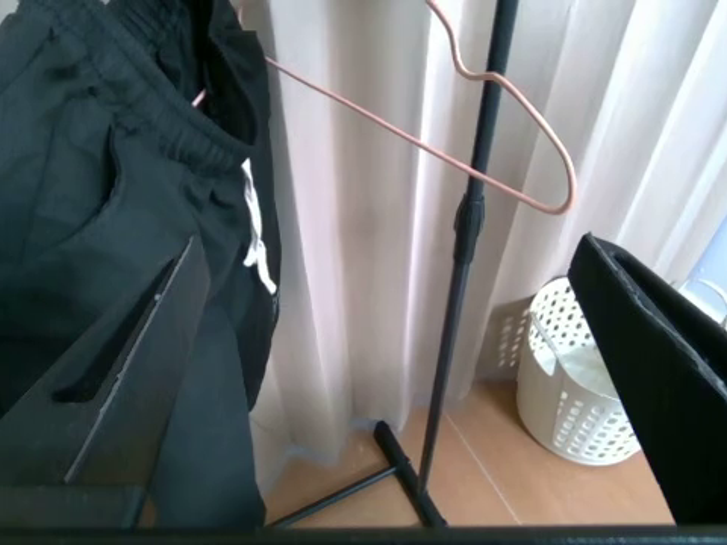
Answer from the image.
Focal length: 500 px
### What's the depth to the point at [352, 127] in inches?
That's 28.5 in.

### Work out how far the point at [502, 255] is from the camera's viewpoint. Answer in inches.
I'd say 38.9 in.

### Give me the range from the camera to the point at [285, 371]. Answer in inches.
Estimated at 39.2 in.

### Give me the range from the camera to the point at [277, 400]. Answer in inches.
The depth is 42.3 in.

